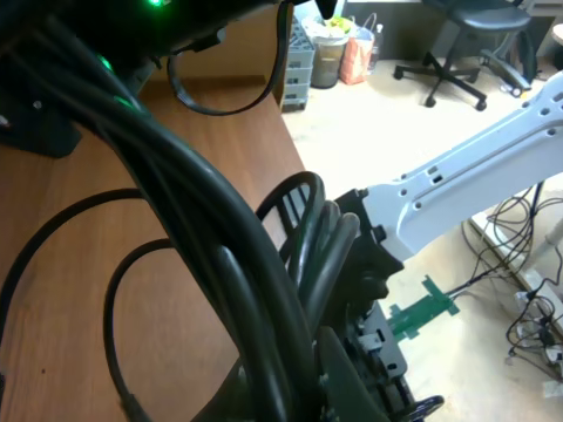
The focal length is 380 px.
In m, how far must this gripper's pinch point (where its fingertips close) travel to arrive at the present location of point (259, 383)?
0.029

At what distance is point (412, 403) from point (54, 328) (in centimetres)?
39.0

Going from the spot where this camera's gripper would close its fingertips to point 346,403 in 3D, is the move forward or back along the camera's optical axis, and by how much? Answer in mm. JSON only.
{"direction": "back", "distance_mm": 36}

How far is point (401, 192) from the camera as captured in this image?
0.329 meters

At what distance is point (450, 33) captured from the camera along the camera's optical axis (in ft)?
8.602

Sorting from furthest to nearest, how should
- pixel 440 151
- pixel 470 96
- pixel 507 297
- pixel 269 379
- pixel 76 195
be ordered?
pixel 470 96, pixel 440 151, pixel 507 297, pixel 76 195, pixel 269 379

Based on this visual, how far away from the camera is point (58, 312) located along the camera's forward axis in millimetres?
442

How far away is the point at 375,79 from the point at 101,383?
101.43 inches

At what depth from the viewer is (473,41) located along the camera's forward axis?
2.671 m

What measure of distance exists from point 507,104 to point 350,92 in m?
1.132

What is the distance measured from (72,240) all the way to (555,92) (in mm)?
547

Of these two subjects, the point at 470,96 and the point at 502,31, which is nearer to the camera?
the point at 502,31

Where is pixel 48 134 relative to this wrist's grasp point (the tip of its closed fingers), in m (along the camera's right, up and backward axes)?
(-0.113, 0.070, -0.088)

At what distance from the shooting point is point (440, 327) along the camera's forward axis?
1420 millimetres

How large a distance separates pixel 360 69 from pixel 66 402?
2465 mm

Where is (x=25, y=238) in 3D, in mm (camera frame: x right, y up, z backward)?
(-330, -36, -505)

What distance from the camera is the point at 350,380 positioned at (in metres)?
0.066

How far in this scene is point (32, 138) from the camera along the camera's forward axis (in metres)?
0.182

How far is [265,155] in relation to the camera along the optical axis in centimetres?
65.3

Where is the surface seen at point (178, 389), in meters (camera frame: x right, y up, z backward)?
(-0.106, -0.185, -0.397)

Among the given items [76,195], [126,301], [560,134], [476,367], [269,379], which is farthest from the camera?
[476,367]

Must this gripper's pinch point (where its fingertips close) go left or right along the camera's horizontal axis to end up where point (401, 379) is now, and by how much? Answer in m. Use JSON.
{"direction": "right", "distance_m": 0.125}

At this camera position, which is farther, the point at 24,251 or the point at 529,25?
the point at 529,25

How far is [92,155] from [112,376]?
36.1cm

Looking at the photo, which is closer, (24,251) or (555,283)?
(24,251)

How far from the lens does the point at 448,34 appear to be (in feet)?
8.627

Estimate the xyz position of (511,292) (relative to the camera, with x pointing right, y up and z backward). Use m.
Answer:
(0.972, -0.344, -1.544)
